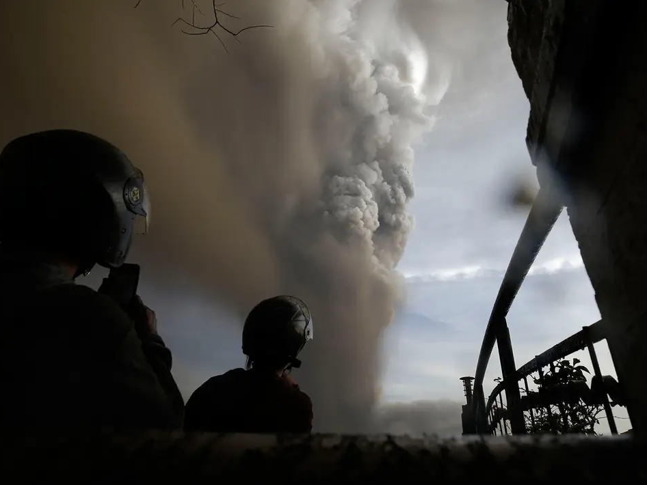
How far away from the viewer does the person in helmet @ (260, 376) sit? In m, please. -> Around 1.66 metres.
